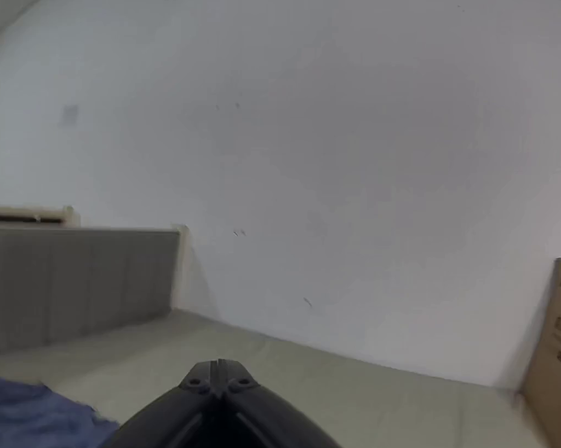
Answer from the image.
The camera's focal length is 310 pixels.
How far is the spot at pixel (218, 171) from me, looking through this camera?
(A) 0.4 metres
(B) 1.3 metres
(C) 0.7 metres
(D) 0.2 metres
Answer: (B)
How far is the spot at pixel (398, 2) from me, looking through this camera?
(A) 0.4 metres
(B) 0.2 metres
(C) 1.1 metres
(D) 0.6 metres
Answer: (C)
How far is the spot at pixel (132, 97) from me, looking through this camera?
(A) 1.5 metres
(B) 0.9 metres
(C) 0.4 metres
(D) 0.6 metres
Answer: (A)
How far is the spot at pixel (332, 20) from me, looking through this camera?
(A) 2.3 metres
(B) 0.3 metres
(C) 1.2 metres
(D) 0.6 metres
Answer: (C)
